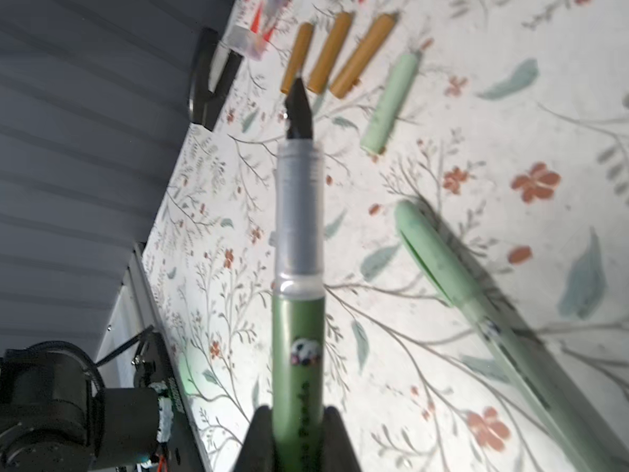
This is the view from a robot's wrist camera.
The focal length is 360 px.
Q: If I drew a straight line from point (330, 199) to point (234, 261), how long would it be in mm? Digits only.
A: 126
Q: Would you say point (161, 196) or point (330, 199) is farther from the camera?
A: point (161, 196)
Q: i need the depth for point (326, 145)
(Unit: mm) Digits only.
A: 260
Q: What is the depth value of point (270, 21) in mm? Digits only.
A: 357
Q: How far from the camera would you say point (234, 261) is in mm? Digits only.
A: 324
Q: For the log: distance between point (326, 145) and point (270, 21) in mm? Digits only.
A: 180
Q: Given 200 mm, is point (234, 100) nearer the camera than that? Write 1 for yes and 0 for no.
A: 0
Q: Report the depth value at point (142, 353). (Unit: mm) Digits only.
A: 426
